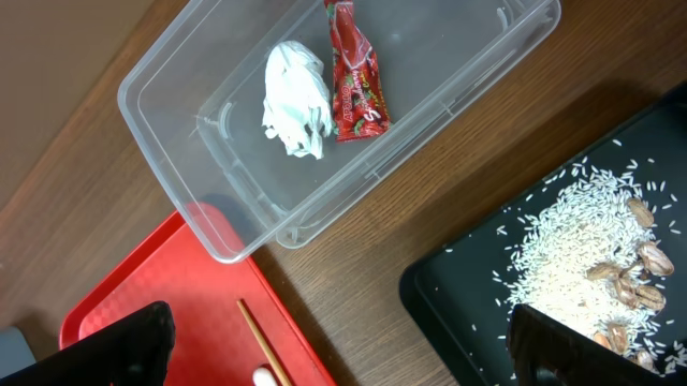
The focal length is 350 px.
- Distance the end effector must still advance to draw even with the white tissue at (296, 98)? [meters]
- 0.254 m more.
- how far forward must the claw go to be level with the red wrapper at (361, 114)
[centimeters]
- Close to 24.0 cm.
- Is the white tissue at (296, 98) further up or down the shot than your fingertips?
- The white tissue at (296, 98) is further up in the shot.
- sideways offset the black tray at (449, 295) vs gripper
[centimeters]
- About 9.5 cm to the right, I think.
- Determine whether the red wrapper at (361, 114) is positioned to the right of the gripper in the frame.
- Yes.
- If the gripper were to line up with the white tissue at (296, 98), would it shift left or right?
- Confirmed: left.
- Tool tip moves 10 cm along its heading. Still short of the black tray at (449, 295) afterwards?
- Yes.
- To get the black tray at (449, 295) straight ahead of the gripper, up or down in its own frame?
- Move down.
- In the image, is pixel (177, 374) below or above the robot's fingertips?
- Pixel (177, 374) appears below the robot's fingertips in the image.
